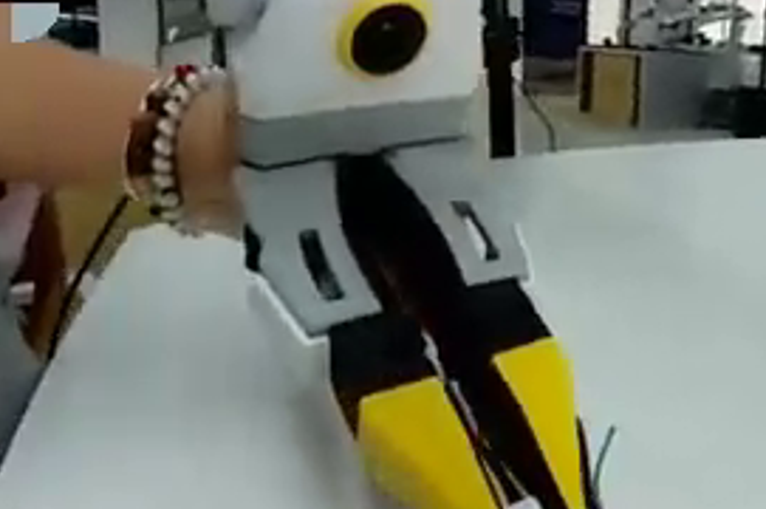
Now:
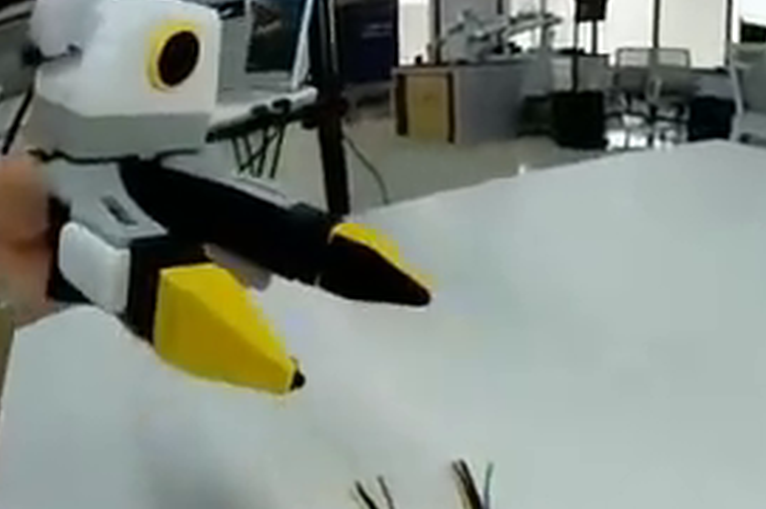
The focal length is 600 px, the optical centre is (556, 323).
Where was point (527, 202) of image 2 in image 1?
[697, 168]
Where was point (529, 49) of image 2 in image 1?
[719, 42]
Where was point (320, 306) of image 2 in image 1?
hidden
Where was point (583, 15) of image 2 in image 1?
out of view
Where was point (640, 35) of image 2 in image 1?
out of view
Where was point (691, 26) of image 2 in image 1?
out of view
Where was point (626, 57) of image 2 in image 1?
out of view
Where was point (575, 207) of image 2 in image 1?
[753, 179]
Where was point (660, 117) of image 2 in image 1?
out of view
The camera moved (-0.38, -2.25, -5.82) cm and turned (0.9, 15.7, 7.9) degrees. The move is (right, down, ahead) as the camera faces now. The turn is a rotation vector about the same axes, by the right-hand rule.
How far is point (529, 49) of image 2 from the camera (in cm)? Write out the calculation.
Same point in image 1: (719, 42)
Lens distortion: too large to triangulate
Depth by eye ≈ 518.8 cm
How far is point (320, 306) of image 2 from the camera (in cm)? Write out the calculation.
Same point in image 1: hidden, so can't triangulate
Depth by eye ≈ 44.5 cm
